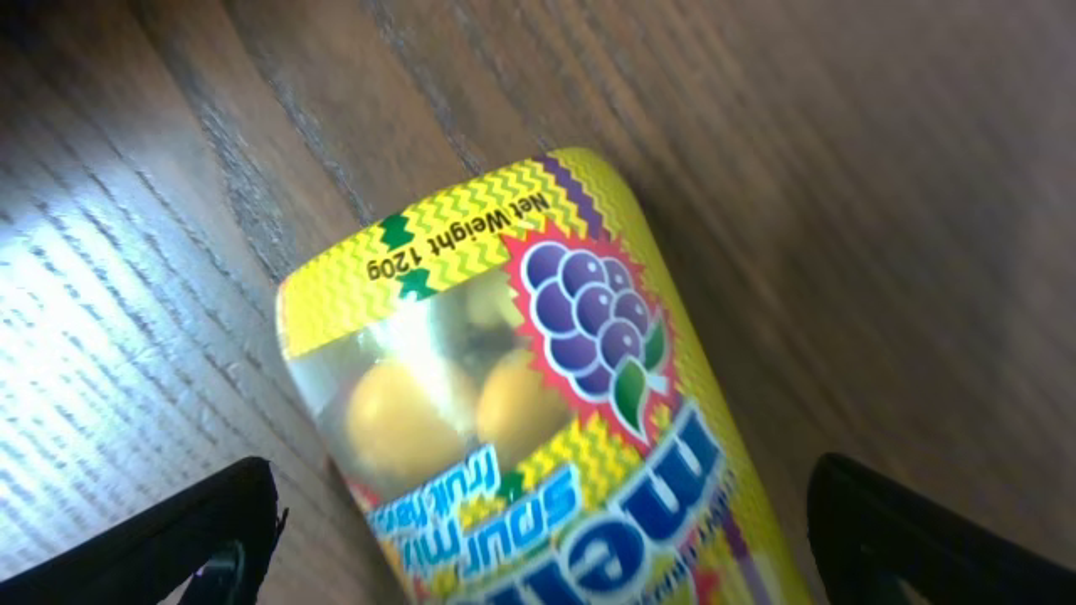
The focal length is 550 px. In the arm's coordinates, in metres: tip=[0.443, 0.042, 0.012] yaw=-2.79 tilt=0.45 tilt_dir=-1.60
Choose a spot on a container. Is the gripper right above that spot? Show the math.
Container: at (498, 367)
Going straight down, the gripper lands at: (532, 500)
Offset right in the image ≈ -0.009 m
Offset up in the image ≈ 0.027 m
Image right, in the arm's axes = (cos(yaw), sin(yaw)) = (cos(-2.79), sin(-2.79)) = (-0.939, -0.344)
Image up, in the arm's axes = (-sin(yaw), cos(yaw)) = (0.344, -0.939)
Move = offset right × image right + offset up × image up = -0.009 × (-0.939, -0.344) + 0.027 × (0.344, -0.939) = (0.018, -0.022) m
Target = tip + move = (0.443, 0.042) + (0.018, -0.022) = (0.461, 0.020) m
Length of the move = √(0.018² + (-0.022)²) = 0.028 m
Lined up (within 0.02 m)? 0.028 ≥ 0.02, so no
